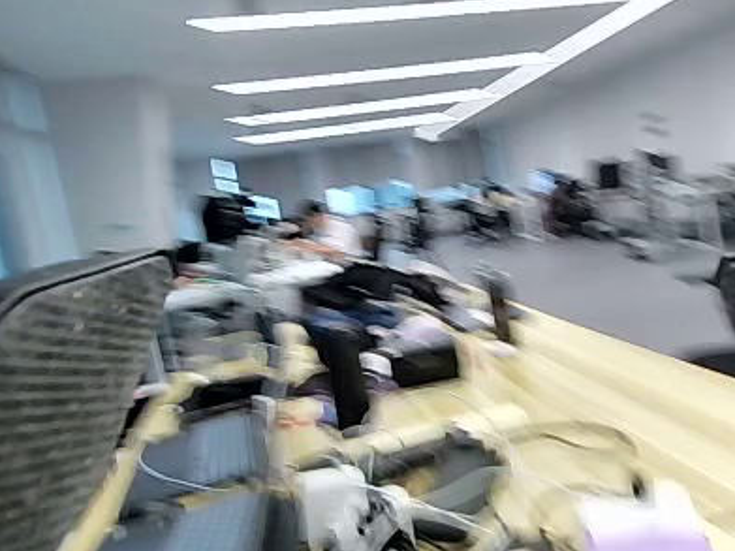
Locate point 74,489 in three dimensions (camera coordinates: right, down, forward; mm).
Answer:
(-36, 27, 79)

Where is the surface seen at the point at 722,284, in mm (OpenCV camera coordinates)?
(59, 2, 87)

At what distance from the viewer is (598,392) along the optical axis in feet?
3.243

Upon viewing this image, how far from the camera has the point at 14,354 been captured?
7.3 cm

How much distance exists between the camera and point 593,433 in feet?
2.759

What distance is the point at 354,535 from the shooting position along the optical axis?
0.621 m

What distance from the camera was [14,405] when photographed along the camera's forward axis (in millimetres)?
72

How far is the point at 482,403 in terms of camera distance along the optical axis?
3.539 feet

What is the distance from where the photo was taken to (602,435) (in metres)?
0.827

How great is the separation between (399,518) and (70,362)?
0.627m

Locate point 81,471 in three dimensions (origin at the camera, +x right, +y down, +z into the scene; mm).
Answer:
(-36, 25, 80)

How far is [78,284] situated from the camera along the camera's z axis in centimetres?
8.2

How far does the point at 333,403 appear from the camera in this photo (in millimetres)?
1081
